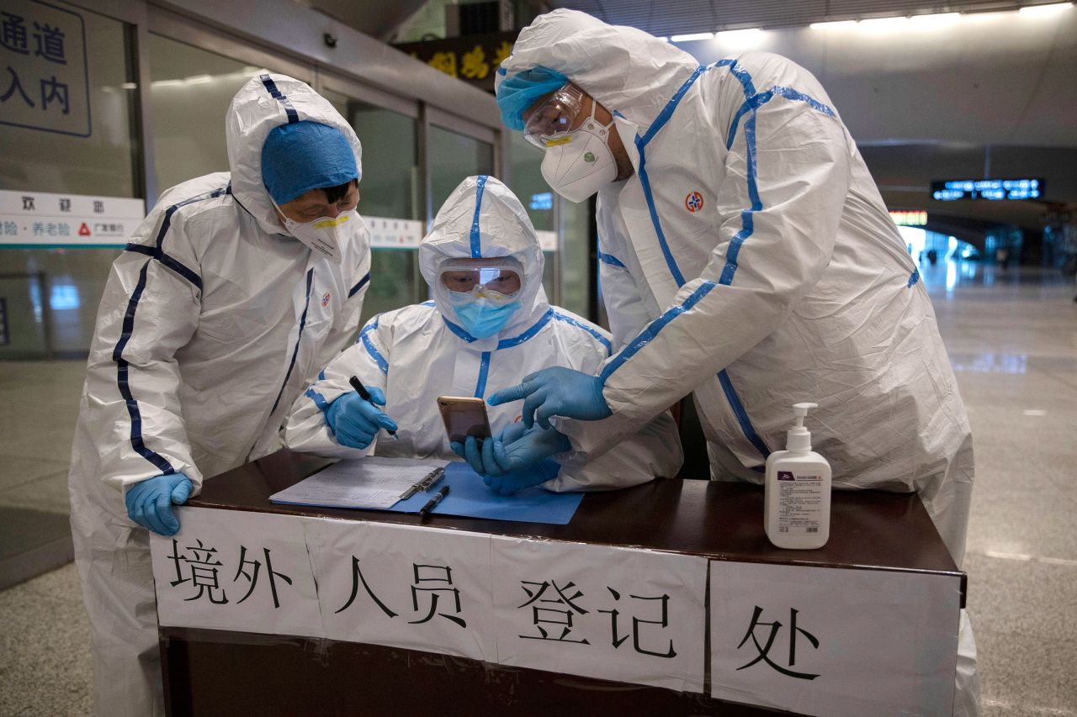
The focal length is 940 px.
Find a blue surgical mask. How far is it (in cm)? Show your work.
Location: (484, 315)
Opposite edges: (457, 317), (519, 307)
Apparent span = √((519 - 457)² + (317 - 307)²) = 63 px
Actual span ≈ 12.0 cm
Distance from the camera = focal length × actual span / apparent span = 940 × 12.0 / 63 = 179.0 cm
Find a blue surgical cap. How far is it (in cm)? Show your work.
Location: (305, 160)
Opposite edges: (262, 168), (353, 152)
Apparent span = √((353 - 262)² + (168 - 152)²) = 92 px
Actual span ≈ 16.5 cm
Distance from the camera = focal length × actual span / apparent span = 940 × 16.5 / 92 = 168.6 cm
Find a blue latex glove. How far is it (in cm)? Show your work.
Location: (557, 396)
Opposite edges: (490, 396), (604, 398)
Apparent span = √((604 - 490)² + (398 - 396)²) = 114 px
Actual span ≈ 17.2 cm
Distance from the camera = focal length × actual span / apparent span = 940 × 17.2 / 114 = 141.8 cm
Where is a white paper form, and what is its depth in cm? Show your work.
Location: (358, 483)
Opposite edges: (269, 498), (444, 466)
Apparent span = √((444 - 269)² + (498 - 466)²) = 178 px
Actual span ≈ 29.4 cm
Distance from the camera = focal length × actual span / apparent span = 940 × 29.4 / 178 = 155.3 cm
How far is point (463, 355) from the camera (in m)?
1.86
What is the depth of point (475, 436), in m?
1.53
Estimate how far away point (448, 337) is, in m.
1.89
